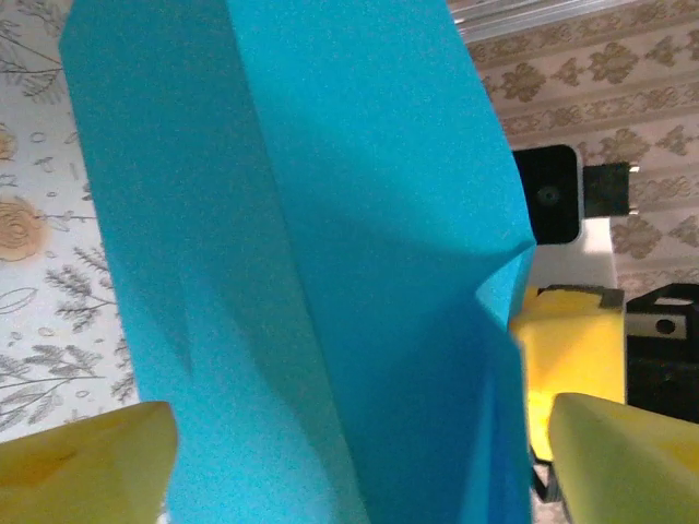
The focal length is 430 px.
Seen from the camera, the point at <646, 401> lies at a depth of 15 centimetres.
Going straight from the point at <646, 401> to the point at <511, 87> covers 69 centimetres.
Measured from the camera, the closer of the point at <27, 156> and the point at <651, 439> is the point at <651, 439>.
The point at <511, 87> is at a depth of 72 centimetres.
